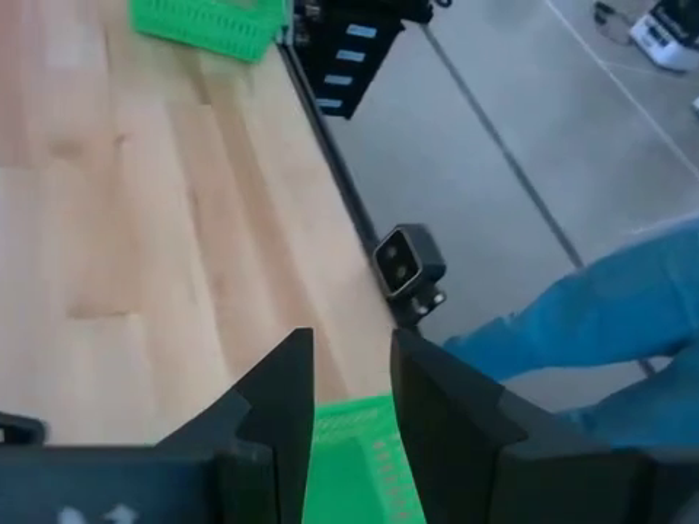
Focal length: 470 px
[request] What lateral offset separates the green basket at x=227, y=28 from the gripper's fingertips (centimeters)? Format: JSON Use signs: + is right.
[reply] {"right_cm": -9.4}
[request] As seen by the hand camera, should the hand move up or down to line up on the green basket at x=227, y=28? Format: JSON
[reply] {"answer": "up"}
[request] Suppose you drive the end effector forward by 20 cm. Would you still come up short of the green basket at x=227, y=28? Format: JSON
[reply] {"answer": true}
